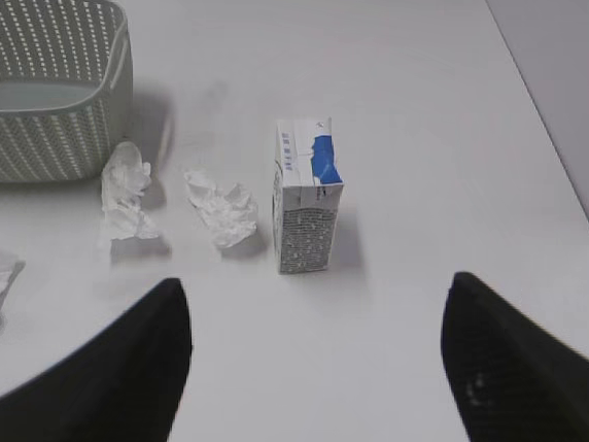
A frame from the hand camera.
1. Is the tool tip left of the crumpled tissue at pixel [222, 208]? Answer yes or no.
no
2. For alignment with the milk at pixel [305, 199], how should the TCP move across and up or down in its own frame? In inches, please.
left: 0.2 inches, then down: 2.1 inches
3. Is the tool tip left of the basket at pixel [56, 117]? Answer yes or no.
no
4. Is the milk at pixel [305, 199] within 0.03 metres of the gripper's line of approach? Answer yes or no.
no
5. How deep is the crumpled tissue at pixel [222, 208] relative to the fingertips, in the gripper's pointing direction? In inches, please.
10.2 inches
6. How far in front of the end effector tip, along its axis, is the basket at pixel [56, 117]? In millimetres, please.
256 millimetres
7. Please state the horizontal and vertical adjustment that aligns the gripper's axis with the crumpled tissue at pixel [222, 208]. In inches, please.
left: 2.8 inches, then down: 3.4 inches
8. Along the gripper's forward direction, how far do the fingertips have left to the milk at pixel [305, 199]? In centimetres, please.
19.7 centimetres
